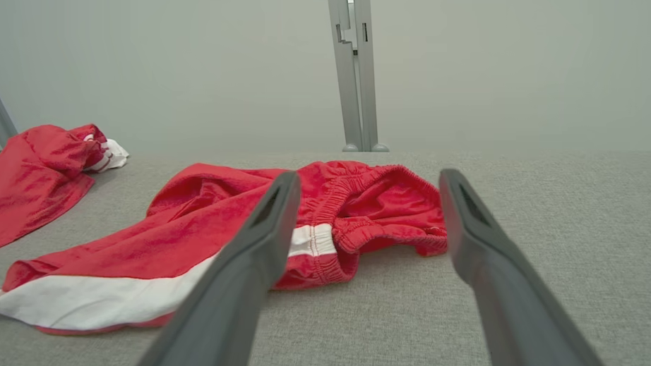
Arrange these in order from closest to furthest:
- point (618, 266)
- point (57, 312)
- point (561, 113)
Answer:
1. point (618, 266)
2. point (57, 312)
3. point (561, 113)

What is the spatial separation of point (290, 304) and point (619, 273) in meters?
0.24

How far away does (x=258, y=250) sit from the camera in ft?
0.27

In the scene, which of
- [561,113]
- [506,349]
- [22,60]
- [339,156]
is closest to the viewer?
[506,349]

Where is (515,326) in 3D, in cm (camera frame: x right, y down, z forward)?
(3.4, 2.6, 6.2)

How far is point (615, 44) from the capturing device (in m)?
0.55

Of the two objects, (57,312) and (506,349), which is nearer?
(506,349)

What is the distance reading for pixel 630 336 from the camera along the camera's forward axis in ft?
0.67

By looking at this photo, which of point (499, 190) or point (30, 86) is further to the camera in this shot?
point (30, 86)

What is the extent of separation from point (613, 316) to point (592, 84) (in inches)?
22.17

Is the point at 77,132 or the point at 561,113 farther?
the point at 561,113

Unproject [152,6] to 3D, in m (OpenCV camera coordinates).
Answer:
(-0.366, -0.375, 0.736)

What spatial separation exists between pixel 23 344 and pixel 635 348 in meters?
0.41

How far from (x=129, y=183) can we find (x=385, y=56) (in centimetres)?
49.1

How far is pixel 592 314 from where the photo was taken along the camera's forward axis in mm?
221

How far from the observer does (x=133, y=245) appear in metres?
0.29

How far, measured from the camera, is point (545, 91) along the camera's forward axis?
2.052 ft

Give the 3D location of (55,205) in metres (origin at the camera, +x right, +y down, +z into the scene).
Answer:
(-0.305, 0.025, 0.419)

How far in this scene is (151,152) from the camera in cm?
95.0

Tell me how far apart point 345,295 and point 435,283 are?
6.7 cm

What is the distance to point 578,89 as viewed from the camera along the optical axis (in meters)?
0.61

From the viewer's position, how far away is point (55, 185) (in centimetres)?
42.7
